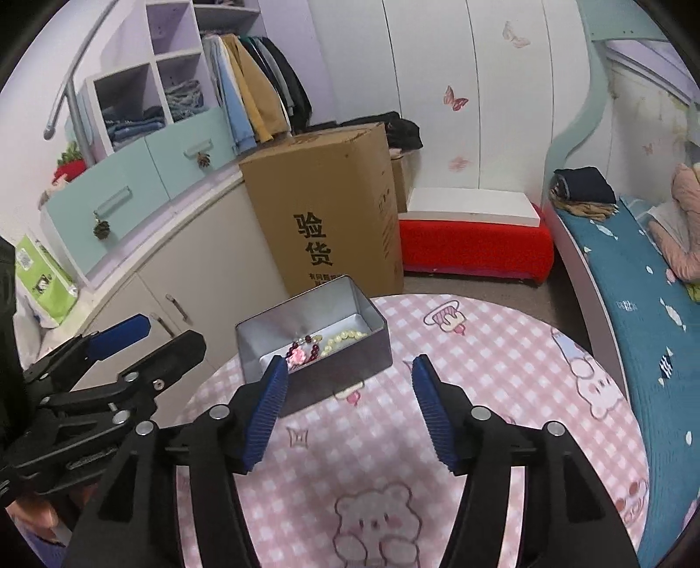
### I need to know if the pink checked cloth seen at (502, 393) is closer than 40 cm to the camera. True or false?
true

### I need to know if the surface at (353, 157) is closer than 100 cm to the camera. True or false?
true

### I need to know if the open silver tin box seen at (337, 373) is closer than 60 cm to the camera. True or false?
true

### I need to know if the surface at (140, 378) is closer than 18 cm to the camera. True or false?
true

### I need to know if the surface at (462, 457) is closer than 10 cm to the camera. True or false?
true

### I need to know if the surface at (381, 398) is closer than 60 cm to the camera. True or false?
true

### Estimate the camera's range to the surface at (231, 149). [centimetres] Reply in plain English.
Roughly 87.3 cm.

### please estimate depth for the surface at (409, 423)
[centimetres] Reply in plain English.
23.3 cm or so.

